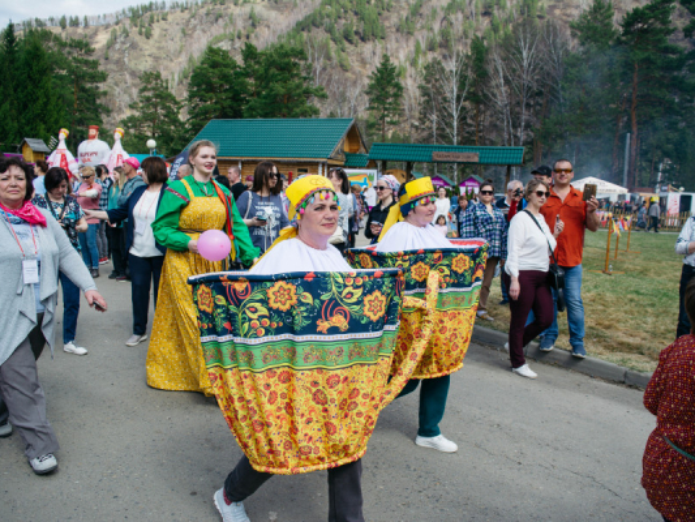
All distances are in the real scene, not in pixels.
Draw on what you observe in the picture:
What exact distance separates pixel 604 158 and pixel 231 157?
3241 centimetres

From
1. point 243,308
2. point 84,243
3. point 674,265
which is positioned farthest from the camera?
point 674,265

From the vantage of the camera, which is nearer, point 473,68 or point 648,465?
point 648,465

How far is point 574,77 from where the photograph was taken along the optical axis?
1826 inches

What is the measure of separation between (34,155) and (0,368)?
155 feet

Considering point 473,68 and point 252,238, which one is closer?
point 252,238

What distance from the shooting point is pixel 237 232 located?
4842 mm

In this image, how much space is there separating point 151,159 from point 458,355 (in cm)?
392

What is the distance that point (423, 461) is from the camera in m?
3.70

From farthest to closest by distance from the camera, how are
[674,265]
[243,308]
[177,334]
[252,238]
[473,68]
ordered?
[473,68] > [674,265] > [252,238] > [177,334] > [243,308]

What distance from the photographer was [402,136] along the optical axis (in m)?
61.2

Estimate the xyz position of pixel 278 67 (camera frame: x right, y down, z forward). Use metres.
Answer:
(-6.19, -17.38, 48.80)

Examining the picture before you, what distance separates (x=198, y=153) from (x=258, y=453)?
288cm

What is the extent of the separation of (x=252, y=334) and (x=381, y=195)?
5.66 m

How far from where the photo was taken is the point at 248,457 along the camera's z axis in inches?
94.3

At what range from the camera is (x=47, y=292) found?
11.7 ft

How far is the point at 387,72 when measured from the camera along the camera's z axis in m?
60.3

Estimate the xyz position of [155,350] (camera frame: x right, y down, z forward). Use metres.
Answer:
(-1.72, 0.80, 4.90)

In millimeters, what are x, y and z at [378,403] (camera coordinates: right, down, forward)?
(139, 629, 2386)

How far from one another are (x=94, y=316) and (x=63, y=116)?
52.6 m

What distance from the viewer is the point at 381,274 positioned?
2.22 meters

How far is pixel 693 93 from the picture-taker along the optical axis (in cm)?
4420

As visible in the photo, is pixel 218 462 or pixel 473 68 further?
pixel 473 68
